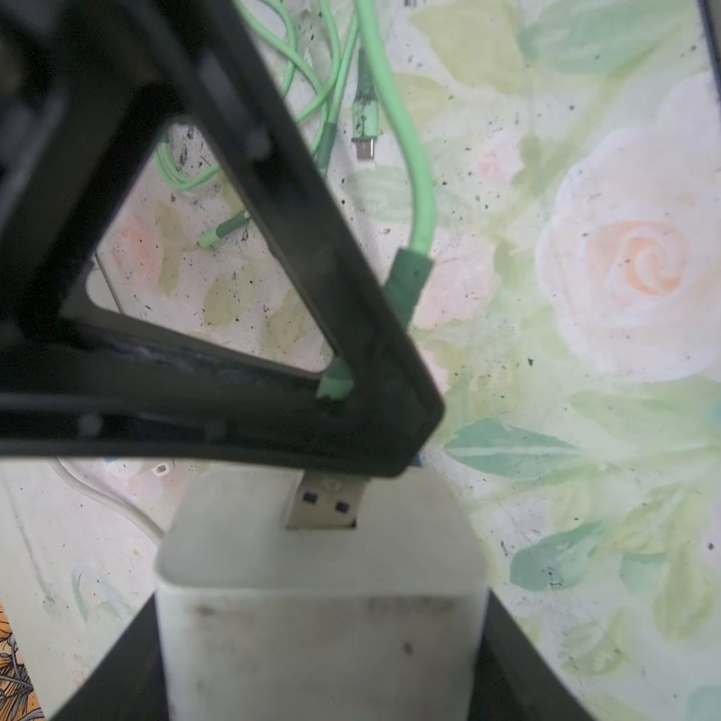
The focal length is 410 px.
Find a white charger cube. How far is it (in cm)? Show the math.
Position in the image: (320, 587)
Endpoints: (155, 595), (486, 595)
Size in pixels = 486 − 155 = 331 px
Physical size ≈ 5.5 cm
Distance from the camera = focal length × physical size ÷ size in pixels = 410 × 5.5 ÷ 331 = 6.8 cm
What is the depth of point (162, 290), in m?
0.266
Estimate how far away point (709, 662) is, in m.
0.166
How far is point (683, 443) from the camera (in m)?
0.155
